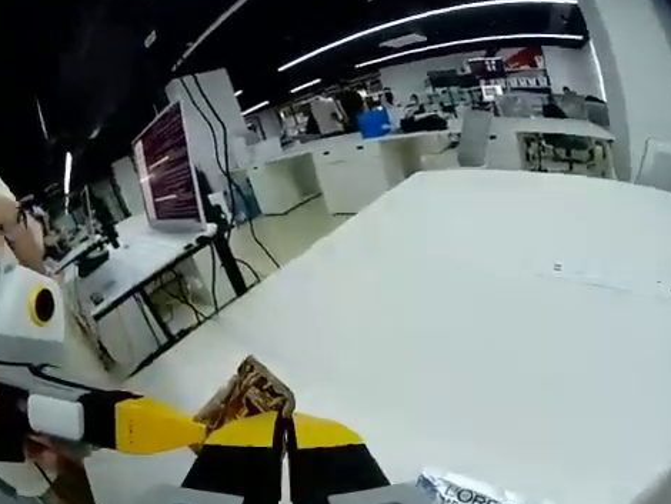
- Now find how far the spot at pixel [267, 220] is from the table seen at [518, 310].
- 3599 mm
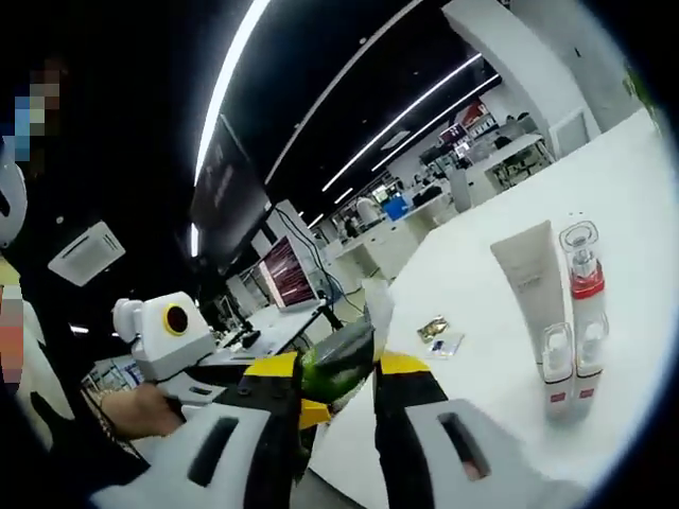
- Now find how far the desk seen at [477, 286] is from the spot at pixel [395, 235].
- 2484 mm
